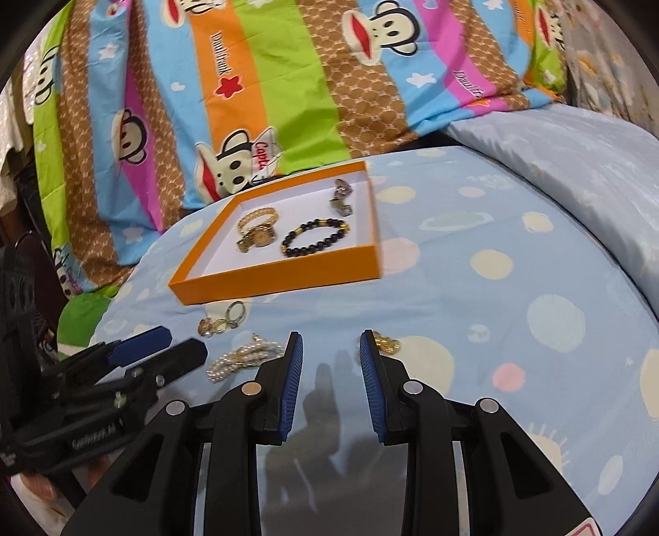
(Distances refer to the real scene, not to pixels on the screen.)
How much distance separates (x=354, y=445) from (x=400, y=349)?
62 millimetres

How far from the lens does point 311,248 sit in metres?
0.240

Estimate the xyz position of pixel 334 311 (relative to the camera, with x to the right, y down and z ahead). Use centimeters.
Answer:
(0.2, 2.5, 18.2)

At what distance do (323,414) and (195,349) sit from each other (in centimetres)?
8.3

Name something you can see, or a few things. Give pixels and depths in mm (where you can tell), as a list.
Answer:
- pearl necklace [240, 357]
- orange-rimmed white tray [271, 278]: 201 mm
- dark bead bracelet [315, 237]

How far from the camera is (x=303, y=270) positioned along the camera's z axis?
0.193m

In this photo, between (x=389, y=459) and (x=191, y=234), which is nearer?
(x=389, y=459)

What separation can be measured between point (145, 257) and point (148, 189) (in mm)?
281

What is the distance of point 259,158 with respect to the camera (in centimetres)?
49.4

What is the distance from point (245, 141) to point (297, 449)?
1.809 feet

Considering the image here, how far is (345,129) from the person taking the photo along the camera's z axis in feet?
1.463

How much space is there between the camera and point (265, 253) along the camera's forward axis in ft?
0.884

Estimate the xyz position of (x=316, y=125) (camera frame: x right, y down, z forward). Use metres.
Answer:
(-0.031, -0.315, 0.462)

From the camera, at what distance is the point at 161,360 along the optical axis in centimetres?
10.9

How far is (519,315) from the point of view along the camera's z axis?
13.0 cm

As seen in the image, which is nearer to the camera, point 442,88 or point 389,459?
point 389,459

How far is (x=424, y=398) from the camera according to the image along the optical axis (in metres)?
0.070

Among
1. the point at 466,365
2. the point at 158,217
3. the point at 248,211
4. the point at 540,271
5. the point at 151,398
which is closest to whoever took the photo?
the point at 151,398
